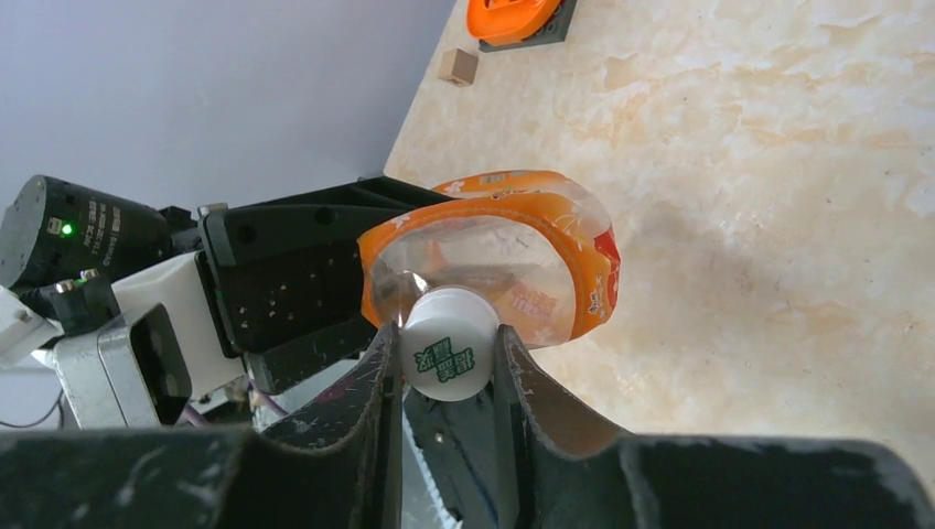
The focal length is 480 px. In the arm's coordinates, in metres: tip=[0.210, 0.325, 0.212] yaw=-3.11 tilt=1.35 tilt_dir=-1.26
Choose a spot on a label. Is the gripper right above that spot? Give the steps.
Label: at (452, 364)
Going straight down, the gripper lands at: (738, 379)
Error right in the image ≈ 0.009 m, ignoring height (the point only appears left of the landing spot because of the viewpoint)
Error up in the image ≈ -0.011 m, ignoring height (the point only appears above the landing spot because of the viewpoint)
Image right, in the arm's axes = (cos(yaw), sin(yaw)) = (cos(-3.11), sin(-3.11)) = (-1.000, -0.032)
Image up, in the arm's axes = (-sin(yaw), cos(yaw)) = (0.032, -1.000)
Move = error right × image right + error up × image up = 0.009 × (-1.000, -0.032) + (-0.011) × (0.032, -1.000) = (-0.009, 0.011) m
New position = tip + move = (0.210, 0.325) + (-0.009, 0.011) = (0.201, 0.336) m
Length of the move = √((-0.009)² + 0.011²) = 0.014 m
Lined up (within 0.02 m)? 0.014 < 0.02, so yes
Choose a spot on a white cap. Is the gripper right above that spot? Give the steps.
White cap: at (449, 330)
Going straight down, the gripper lands at: (738, 379)
Error right in the image ≈ 0.013 m, ignoring height (the point only appears left of the landing spot because of the viewpoint)
Error up in the image ≈ -0.002 m
Image right, in the arm's axes = (cos(yaw), sin(yaw)) = (cos(-3.11), sin(-3.11)) = (-1.000, -0.032)
Image up, in the arm's axes = (-sin(yaw), cos(yaw)) = (0.032, -1.000)
Move = error right × image right + error up × image up = 0.013 × (-1.000, -0.032) + (-0.002) × (0.032, -1.000) = (-0.013, 0.002) m
New position = tip + move = (0.210, 0.325) + (-0.013, 0.002) = (0.197, 0.327) m
Length of the move = √((-0.013)² + 0.002²) = 0.013 m
Lined up (within 0.02 m)? 0.013 < 0.02, so yes
